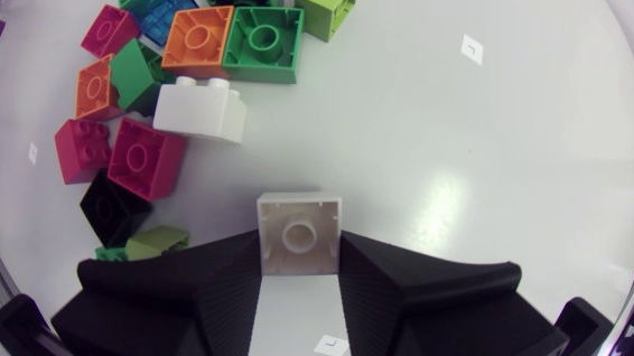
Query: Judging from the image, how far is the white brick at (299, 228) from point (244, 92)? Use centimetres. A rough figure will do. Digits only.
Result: 7
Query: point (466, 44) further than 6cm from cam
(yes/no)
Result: yes
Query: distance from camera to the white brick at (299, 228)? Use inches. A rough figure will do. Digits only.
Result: 4
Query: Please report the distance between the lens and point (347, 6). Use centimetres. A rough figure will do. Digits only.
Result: 11
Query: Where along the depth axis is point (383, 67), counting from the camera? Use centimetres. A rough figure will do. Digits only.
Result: 12
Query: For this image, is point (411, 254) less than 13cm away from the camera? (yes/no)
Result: yes
